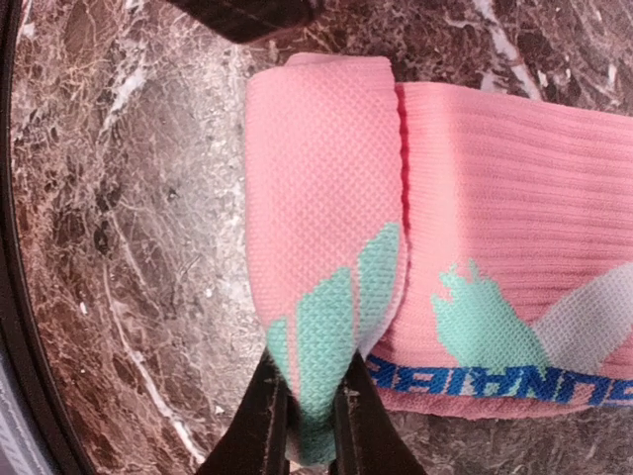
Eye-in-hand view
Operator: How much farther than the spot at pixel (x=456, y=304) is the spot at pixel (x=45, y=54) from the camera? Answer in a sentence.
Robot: I'd say 34 mm.
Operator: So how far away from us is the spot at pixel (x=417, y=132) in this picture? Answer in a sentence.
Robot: I'd say 73 mm.
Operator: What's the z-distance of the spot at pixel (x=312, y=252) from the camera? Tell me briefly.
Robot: Approximately 68 mm.
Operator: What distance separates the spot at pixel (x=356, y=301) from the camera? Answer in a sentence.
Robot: The depth is 68 mm.
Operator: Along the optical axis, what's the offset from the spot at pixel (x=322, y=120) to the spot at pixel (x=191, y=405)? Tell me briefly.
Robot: by 52 mm
